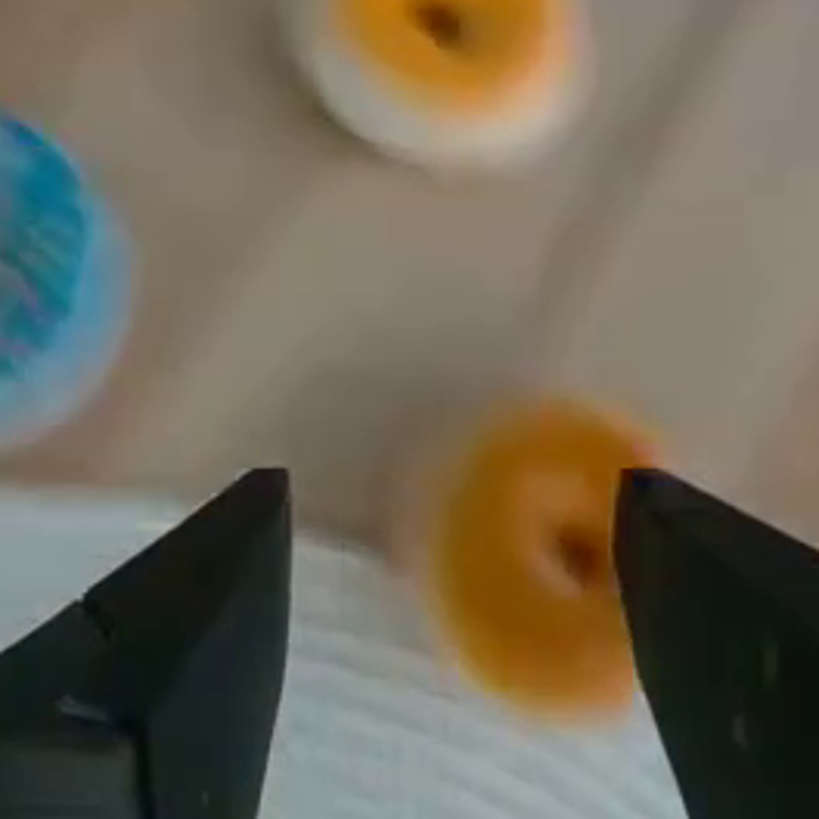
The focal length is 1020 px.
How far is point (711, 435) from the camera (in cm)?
18.4
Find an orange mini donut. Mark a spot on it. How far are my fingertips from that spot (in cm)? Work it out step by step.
Where the fingertips would meet: at (477, 524), depth ≈ 10.9 cm
Orange mini donut: at (538, 553), depth ≈ 15.0 cm
Ahead = object depth − fingertip depth = 15.0 − 10.9 = 4.1 cm
Right of the fingertips ≈ 1.3 cm
Down from the fingertips ≈ 1.1 cm
Straight-line distance = √(ahead² + right² + down²) = √(4.1² + 1.3² + 1.1²) = 4.4 cm
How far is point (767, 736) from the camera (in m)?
0.076
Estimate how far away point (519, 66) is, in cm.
16.6
